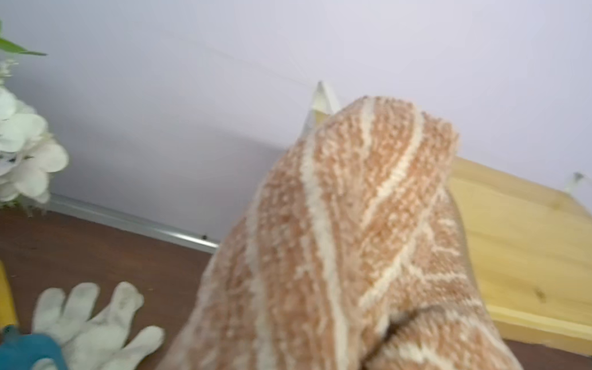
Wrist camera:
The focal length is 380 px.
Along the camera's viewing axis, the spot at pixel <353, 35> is 51.8 cm out.
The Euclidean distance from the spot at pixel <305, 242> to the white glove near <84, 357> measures 47.0 cm.
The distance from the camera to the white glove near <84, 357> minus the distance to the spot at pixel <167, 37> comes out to -9.5 cm.
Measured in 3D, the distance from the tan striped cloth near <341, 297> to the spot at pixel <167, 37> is 54.5 cm.
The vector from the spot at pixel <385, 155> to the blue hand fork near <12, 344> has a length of 49.1 cm.
